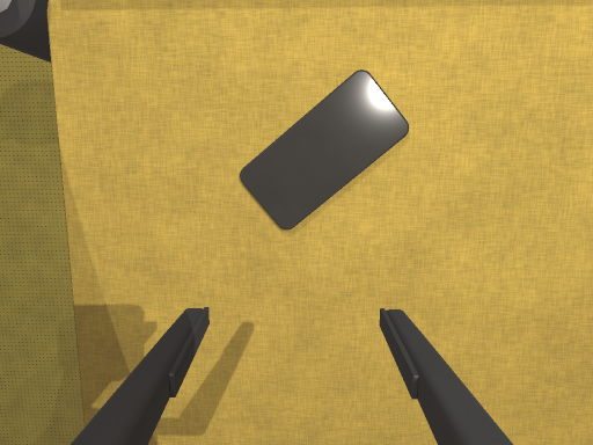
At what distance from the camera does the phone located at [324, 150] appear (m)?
0.382

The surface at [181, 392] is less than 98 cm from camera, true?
yes

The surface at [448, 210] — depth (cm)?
39.5

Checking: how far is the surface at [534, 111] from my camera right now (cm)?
37.8

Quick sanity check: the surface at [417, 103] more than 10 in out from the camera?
yes

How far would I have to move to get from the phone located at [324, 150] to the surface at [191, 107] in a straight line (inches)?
5.3

